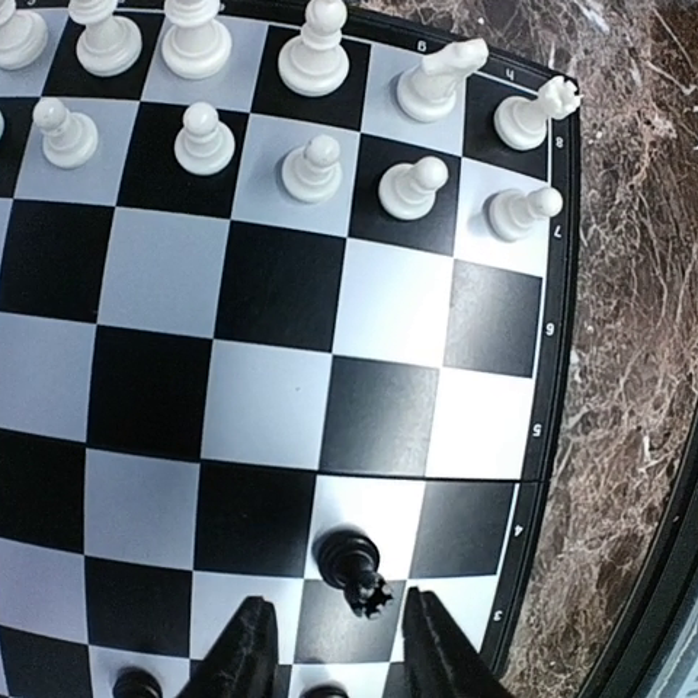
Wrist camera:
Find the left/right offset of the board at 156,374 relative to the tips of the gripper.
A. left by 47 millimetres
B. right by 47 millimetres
A
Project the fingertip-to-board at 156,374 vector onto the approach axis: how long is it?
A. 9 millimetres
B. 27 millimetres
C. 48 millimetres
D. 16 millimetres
C
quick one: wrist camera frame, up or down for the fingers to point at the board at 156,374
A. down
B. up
B
